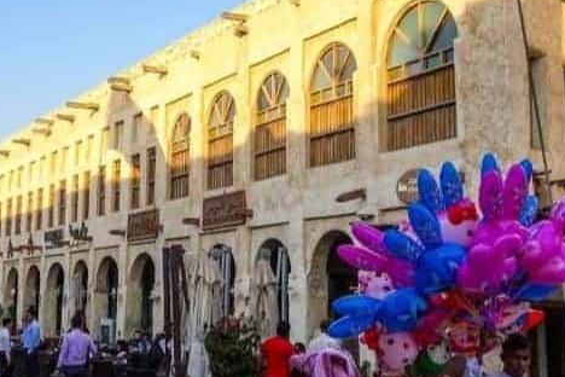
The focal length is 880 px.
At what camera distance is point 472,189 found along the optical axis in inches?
573

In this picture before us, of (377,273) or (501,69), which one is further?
(501,69)

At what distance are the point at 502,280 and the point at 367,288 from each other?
109cm

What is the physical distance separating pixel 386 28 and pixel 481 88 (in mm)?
3003

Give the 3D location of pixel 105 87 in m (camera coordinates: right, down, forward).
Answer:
(-6.06, -3.44, 29.73)

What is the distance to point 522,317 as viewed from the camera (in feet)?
20.7

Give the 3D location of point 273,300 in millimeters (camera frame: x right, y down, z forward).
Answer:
(-222, 2417, 19580)

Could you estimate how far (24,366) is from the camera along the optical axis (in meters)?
20.9

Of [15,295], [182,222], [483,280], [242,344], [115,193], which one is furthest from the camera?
[15,295]

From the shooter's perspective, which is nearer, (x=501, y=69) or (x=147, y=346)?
(x=501, y=69)

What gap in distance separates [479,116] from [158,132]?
1260cm

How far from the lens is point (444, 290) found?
5.96 meters

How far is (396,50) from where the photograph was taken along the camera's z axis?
1714 cm

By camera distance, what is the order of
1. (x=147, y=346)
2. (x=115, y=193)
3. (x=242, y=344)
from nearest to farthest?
1. (x=242, y=344)
2. (x=147, y=346)
3. (x=115, y=193)

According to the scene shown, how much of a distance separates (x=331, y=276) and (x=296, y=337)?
156 cm

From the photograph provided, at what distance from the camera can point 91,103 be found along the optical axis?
30.8 metres

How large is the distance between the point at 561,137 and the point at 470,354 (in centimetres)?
1002

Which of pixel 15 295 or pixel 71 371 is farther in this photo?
pixel 15 295

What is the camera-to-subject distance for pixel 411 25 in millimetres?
16832

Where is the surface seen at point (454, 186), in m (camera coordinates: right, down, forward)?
(1.19, -0.02, 6.36)

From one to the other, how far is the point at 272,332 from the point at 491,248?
46.6ft

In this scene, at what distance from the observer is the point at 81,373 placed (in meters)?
14.6

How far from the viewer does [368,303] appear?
609 centimetres
